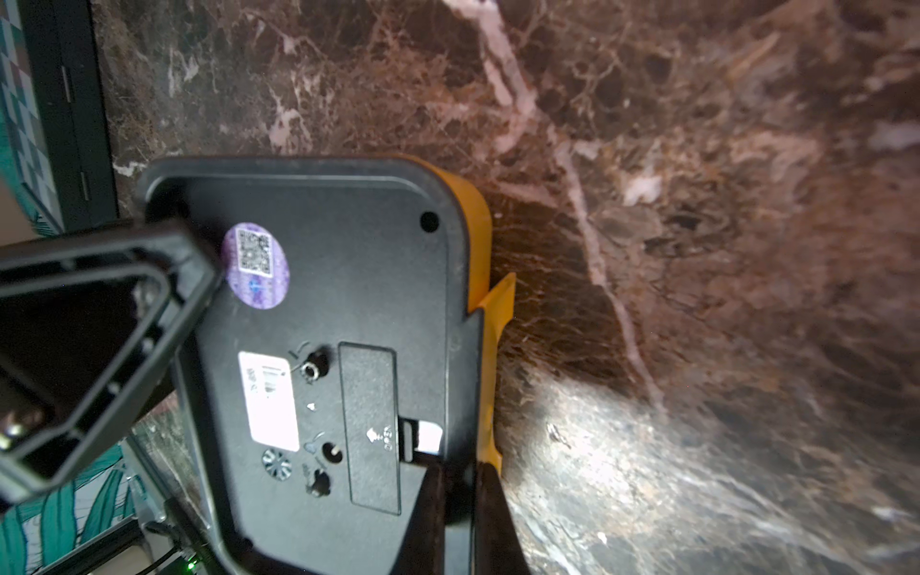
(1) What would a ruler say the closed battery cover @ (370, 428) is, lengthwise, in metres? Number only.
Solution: 0.054
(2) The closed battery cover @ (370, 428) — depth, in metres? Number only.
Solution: 0.101
